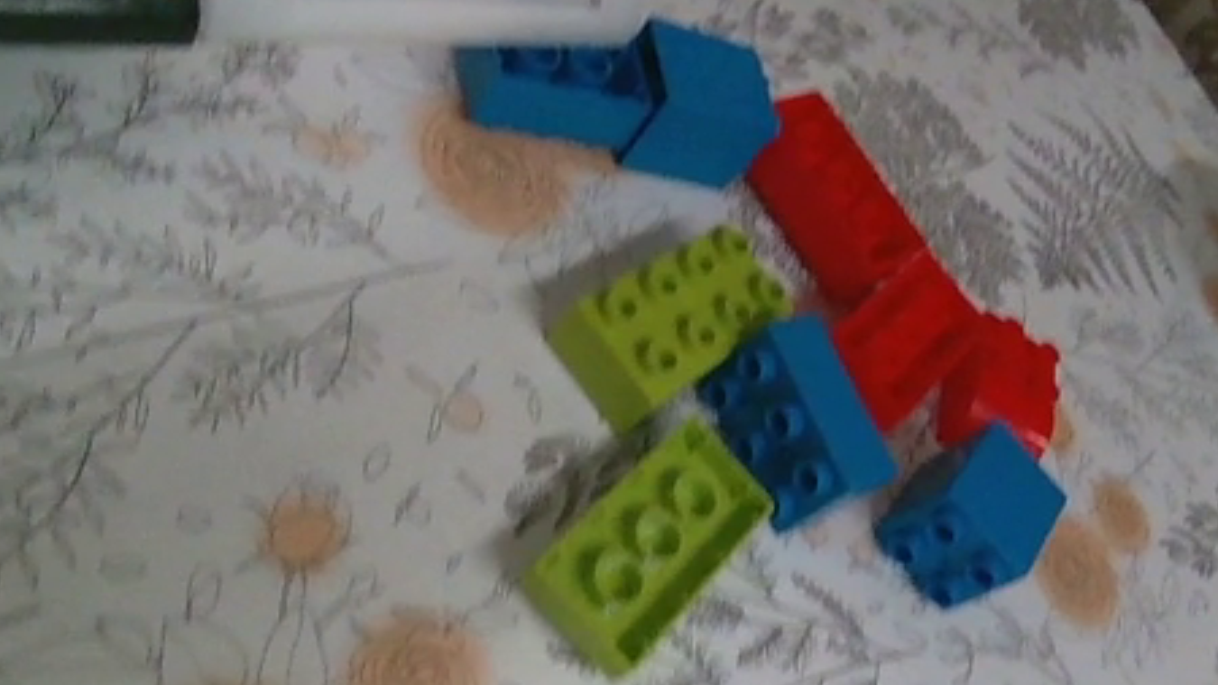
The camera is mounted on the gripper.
- After applying np.flipud to the image, which would appear higher, the lime green brick @ (650,542) or the blue lego @ (783,399)?
1) the lime green brick
2) the blue lego
- 1) the lime green brick
- Which of the blue lego @ (783,399) or the blue brick @ (715,120) survives longer if the picture is cropped downward from its top?
1) the blue lego
2) the blue brick
- 1) the blue lego
